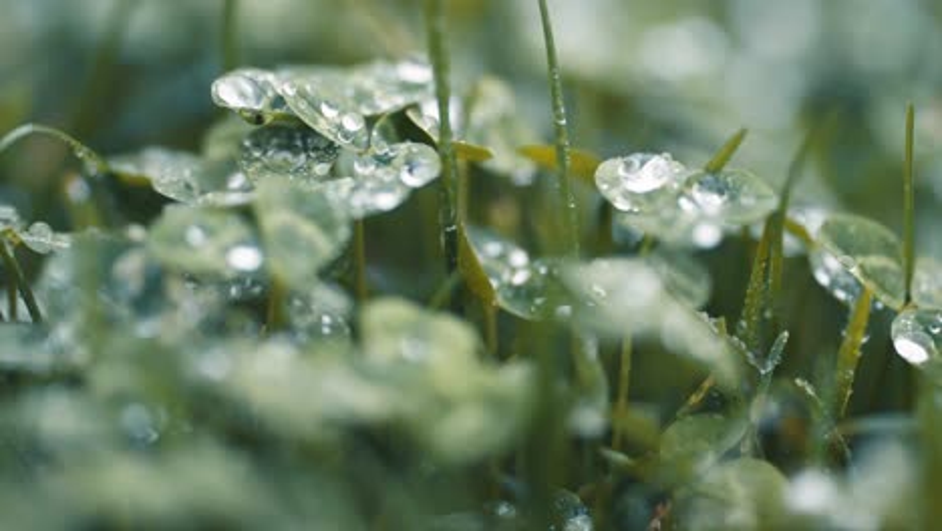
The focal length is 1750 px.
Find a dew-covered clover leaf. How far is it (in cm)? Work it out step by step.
Location: (327, 95)
Edge pixels: (214, 99), (431, 91)
Apparent size = sqrt((431 - 214)**2 + (99 - 91)**2) = 217 px
True size ~ 1.7 cm
Depth = focal length * true size / apparent size = 1750 * 1.7 / 217 = 13.7 cm
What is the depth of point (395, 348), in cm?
10.8
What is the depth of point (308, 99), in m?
0.133
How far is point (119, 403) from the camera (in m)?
0.104
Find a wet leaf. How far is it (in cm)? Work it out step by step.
Location: (643, 310)
Edge pixels: (564, 268), (735, 363)
Apparent size = sqrt((735 - 564)**2 + (363 - 268)**2) = 196 px
True size ~ 1.3 cm
Depth = focal length * true size / apparent size = 1750 * 1.3 / 196 = 11.6 cm
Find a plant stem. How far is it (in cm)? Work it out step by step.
Location: (908, 206)
Edge pixels: (908, 302), (910, 103)
Apparent size = sqrt((910 - 908)**2 + (302 - 103)**2) = 199 px
True size ~ 1.4 cm
Depth = focal length * true size / apparent size = 1750 * 1.4 / 199 = 12.3 cm
